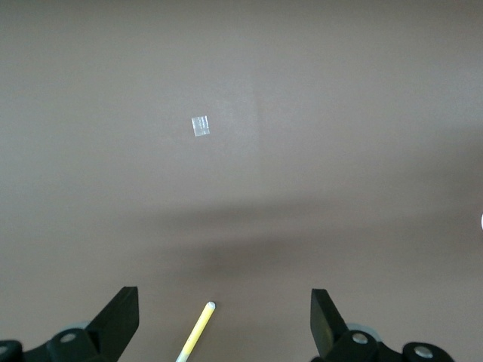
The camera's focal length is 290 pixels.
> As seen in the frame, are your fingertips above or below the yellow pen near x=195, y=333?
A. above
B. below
A.
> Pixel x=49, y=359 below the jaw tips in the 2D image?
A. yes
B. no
A.
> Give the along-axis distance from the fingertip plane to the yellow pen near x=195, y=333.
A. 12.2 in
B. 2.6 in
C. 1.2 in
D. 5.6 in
A.
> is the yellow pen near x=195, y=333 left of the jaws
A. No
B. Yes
B.
